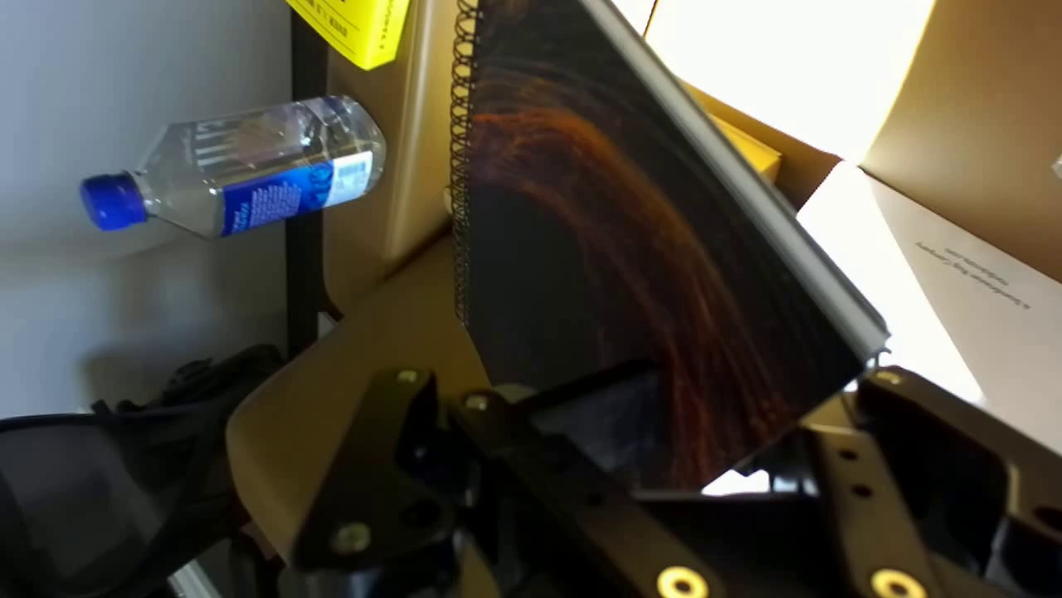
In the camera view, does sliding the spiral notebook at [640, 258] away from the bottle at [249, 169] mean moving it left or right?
right
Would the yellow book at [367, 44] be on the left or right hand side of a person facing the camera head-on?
right
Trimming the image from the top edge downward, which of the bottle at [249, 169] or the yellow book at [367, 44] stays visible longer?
the bottle
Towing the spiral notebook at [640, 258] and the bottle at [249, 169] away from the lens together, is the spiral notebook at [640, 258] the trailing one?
yes
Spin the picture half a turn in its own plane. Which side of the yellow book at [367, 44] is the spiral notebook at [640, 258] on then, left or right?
left
